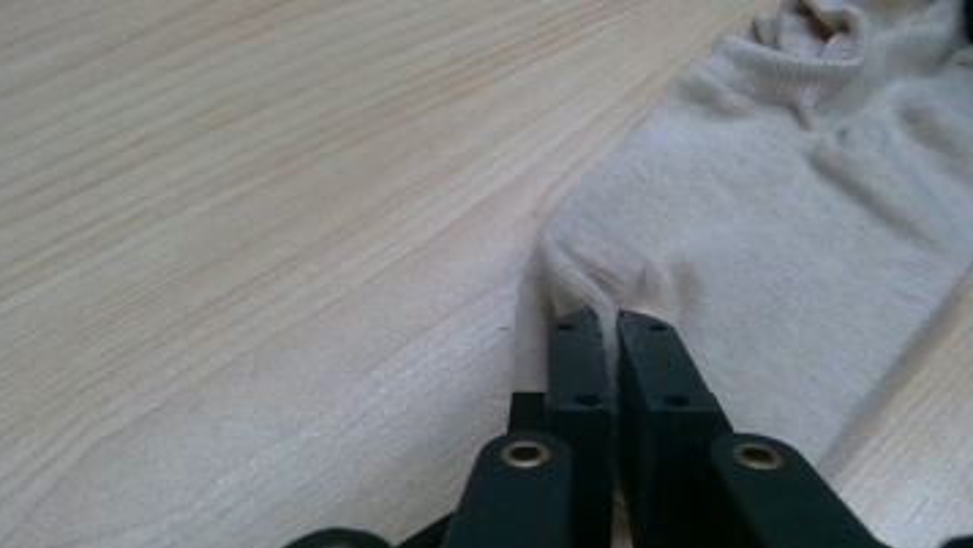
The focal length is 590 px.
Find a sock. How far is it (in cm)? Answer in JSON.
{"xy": [775, 224], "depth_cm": 13.6}
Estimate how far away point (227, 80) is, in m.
0.165
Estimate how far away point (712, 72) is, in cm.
16.9
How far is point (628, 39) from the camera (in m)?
0.184
